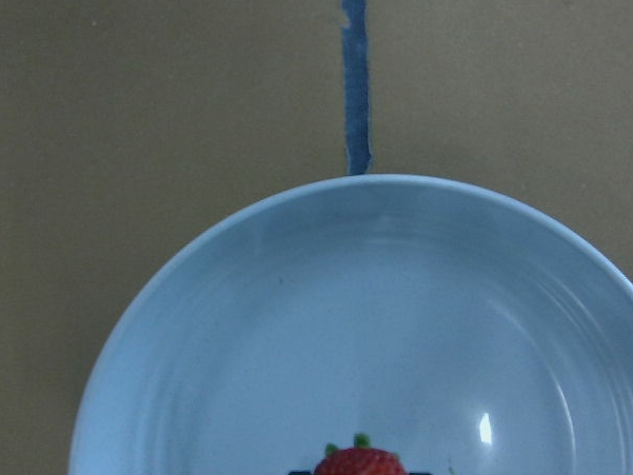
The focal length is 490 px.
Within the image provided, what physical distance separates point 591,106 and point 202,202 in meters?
0.147

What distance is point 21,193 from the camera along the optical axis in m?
0.182

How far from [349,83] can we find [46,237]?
0.126m

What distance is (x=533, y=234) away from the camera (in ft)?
0.514

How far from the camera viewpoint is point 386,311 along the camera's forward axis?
0.174m

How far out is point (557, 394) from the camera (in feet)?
0.562

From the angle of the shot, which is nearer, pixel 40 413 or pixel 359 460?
pixel 359 460

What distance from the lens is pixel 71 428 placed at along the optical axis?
0.179 metres

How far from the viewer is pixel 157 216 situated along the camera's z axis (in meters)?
0.181

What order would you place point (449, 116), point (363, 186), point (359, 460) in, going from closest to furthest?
point (359, 460) < point (363, 186) < point (449, 116)

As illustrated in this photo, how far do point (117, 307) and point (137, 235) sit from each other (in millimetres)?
27

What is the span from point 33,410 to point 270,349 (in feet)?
0.299

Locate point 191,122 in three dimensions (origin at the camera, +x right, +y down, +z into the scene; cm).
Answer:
(-4.6, -4.3, 18.1)

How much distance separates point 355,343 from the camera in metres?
0.174

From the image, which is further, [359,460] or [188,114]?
[188,114]

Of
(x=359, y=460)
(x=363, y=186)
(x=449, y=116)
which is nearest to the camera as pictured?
(x=359, y=460)

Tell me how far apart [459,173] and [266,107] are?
0.245 ft

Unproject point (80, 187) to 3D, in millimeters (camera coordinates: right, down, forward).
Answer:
(-88, -18, 182)

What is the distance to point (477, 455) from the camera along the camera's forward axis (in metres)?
0.172

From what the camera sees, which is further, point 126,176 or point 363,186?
point 126,176

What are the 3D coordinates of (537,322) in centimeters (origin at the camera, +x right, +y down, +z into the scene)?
(7.8, 3.0, 17.1)

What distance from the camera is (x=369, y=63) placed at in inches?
7.08
